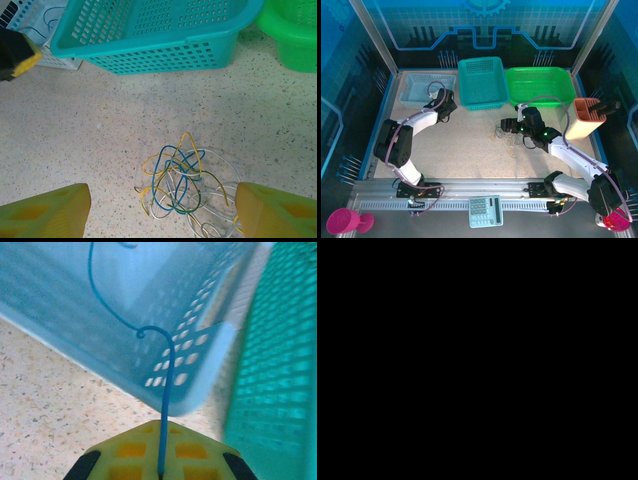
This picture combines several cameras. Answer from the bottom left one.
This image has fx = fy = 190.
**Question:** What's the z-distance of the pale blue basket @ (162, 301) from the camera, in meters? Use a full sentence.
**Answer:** Relative to the camera, the pale blue basket @ (162, 301) sits at a depth of 0.193 meters.

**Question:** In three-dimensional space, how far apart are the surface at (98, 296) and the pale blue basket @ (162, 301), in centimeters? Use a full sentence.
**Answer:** The estimated distance from the pale blue basket @ (162, 301) to the surface at (98, 296) is 6.3 centimeters.

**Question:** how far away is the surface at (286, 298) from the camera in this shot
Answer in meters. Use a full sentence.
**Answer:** The depth of the surface at (286, 298) is 0.169 meters.

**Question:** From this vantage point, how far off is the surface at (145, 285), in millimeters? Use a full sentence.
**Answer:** The surface at (145, 285) appears at a camera distance of 187 millimeters.

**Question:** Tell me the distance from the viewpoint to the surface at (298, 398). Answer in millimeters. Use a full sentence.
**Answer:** The surface at (298, 398) lies at roughly 116 millimeters from the camera.

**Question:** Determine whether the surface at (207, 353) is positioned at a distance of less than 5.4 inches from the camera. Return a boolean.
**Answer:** True

